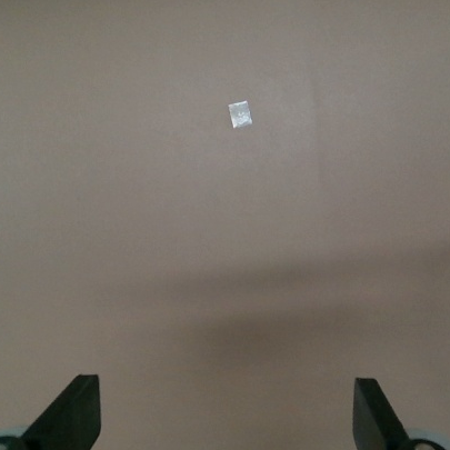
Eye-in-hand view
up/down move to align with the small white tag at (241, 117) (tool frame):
6 inches up
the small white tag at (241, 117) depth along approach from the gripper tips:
15 inches
